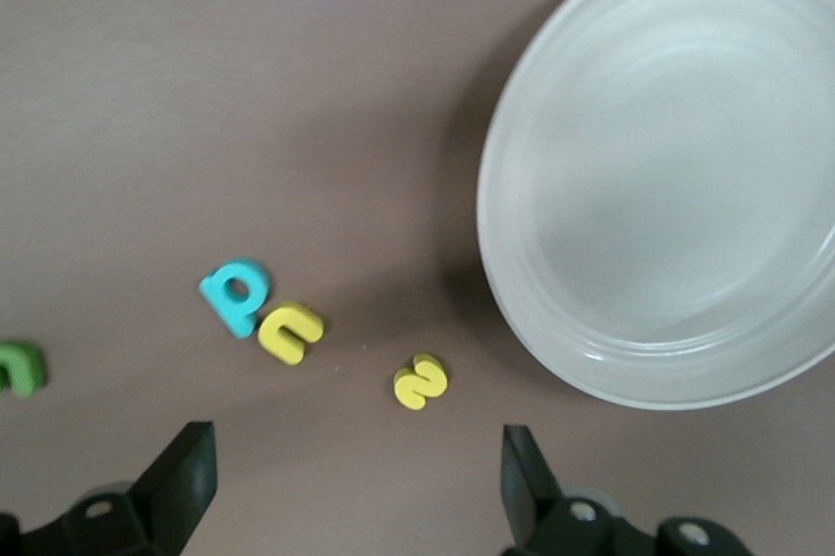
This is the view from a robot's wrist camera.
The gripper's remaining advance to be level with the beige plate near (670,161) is 3 in.
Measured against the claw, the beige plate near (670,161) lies right.
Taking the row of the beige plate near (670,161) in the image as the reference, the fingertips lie below it.
